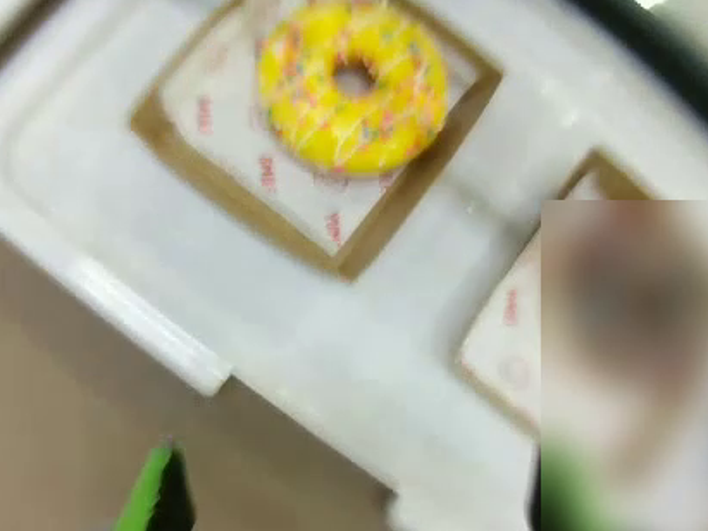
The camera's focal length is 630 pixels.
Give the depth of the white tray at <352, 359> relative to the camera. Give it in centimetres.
30.3 centimetres
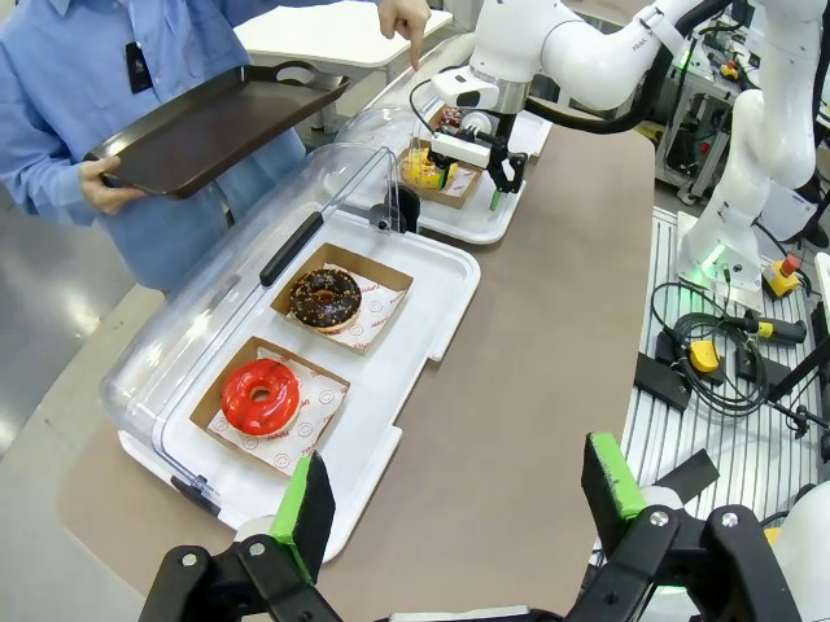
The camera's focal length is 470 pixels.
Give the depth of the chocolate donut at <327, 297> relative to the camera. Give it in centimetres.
58.9 centimetres
